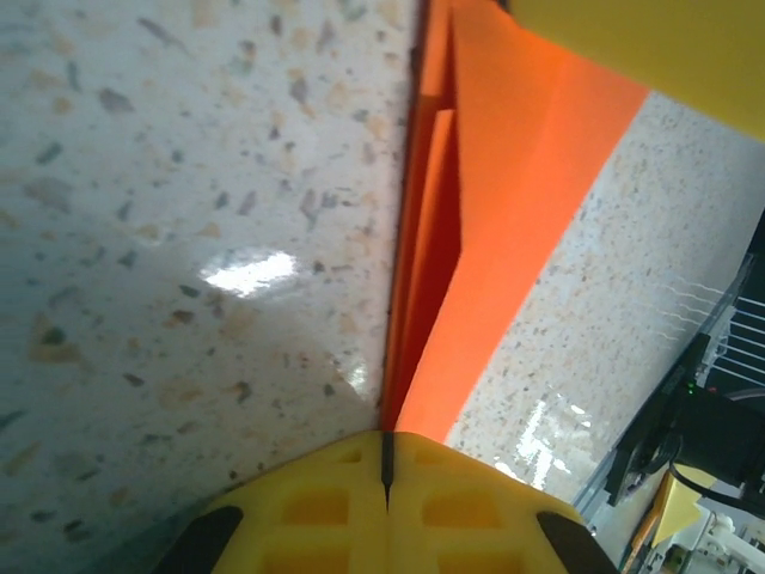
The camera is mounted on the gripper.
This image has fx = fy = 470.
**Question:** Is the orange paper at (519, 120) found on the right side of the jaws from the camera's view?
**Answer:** Yes

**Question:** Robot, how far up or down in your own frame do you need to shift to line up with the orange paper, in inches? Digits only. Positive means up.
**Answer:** +2.4

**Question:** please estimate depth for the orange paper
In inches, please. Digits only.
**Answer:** 3.6

